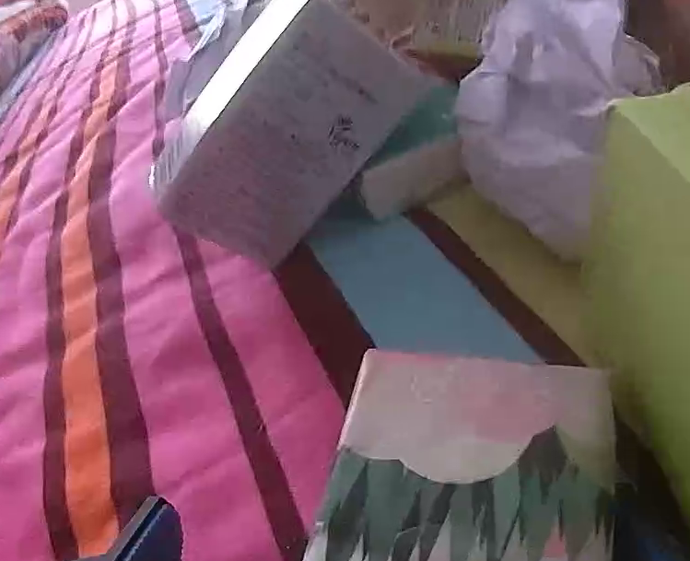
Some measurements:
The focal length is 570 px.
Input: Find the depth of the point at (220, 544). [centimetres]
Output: Around 11.7 centimetres
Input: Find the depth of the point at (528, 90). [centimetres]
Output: Around 12.8 centimetres
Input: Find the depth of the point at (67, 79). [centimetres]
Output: Around 51.1 centimetres
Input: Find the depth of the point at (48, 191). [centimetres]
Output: Around 29.8 centimetres
